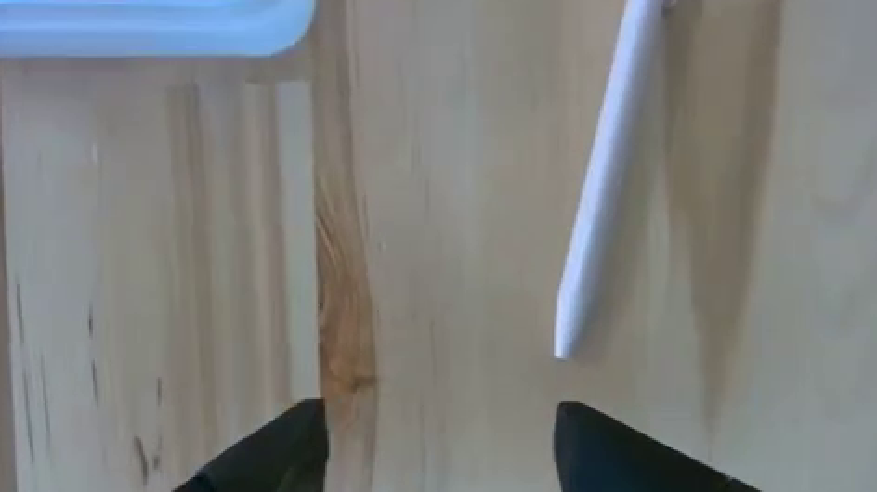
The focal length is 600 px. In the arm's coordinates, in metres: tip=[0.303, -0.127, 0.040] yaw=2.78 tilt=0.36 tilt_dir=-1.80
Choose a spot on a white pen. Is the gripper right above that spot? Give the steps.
White pen: pixel (615, 173)
Where the gripper would land: (447, 400)
Error right in the picture ≈ 0.042 m
Error up in the picture ≈ 0.058 m
Picture right, in the arm's axes = (cos(yaw), sin(yaw)) = (cos(2.78), sin(2.78)) = (-0.935, 0.354)
Picture up, in the arm's axes = (-sin(yaw), cos(yaw)) = (-0.354, -0.935)
Move = error right * picture right + error up * picture up = 0.042 * (-0.935, 0.354) + 0.058 * (-0.354, -0.935) = (-0.060, -0.039) m
Target = tip + move = (0.303, -0.127) + (-0.060, -0.039) = (0.243, -0.166) m
Distance to move = sqrt((-0.060)^2 + (-0.039)^2) = 0.072 m
Lined up (within 0.02 m)? 0.072 >= 0.02, so no
